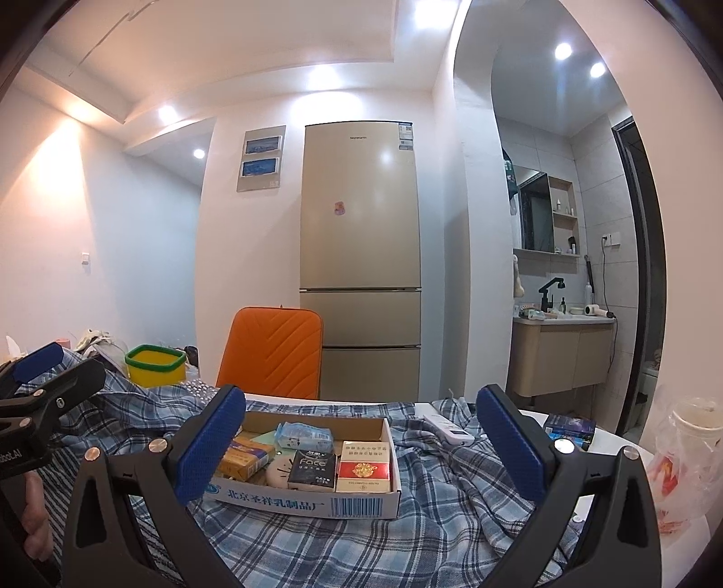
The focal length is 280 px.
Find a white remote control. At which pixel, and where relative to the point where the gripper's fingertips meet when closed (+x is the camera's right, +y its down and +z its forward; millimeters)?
[448,430], offset (125, 145, 232)

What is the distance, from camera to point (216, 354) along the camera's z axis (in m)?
1.758

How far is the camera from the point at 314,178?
1155mm

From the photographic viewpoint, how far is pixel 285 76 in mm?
1416

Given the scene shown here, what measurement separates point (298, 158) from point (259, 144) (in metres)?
0.348

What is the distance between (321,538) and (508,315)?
1.294m

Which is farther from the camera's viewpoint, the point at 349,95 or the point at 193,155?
the point at 193,155

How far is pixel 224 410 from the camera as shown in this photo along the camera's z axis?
0.283ft

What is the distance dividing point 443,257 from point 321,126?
1.052 m

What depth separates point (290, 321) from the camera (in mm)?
770

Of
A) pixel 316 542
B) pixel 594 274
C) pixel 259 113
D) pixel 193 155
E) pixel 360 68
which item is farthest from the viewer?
pixel 193 155

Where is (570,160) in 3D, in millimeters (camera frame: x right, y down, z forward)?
(1735, -1199, 1572)

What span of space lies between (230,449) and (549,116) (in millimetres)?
2545

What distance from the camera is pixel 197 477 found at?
0.202 feet

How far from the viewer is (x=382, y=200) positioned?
115.1 cm

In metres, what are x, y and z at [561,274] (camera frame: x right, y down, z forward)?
(1.441, -0.219, 1.619)

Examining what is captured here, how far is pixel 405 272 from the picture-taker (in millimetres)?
1162

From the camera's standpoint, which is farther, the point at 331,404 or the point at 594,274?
the point at 594,274
